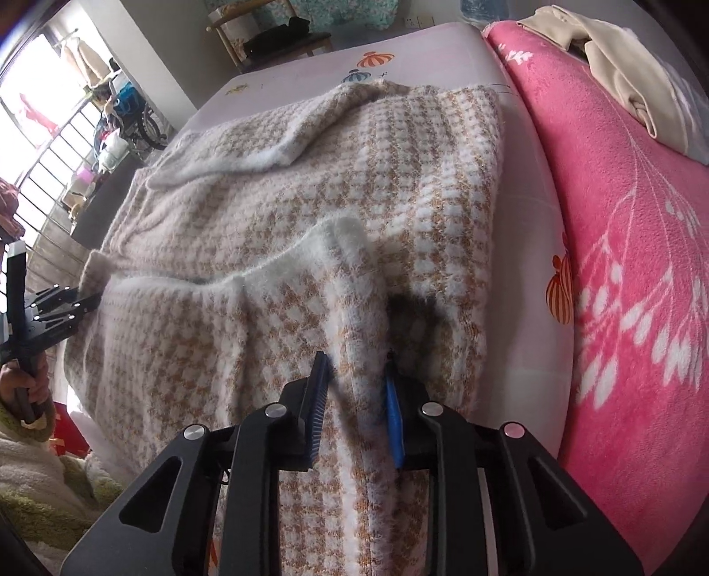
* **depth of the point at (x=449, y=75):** 8.7 in
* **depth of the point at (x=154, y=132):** 52.9 in
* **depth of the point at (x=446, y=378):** 4.0 in
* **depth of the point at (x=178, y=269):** 6.5 in
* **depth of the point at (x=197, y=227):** 6.8 in
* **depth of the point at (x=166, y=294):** 6.3 in
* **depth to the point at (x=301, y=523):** 4.0 in
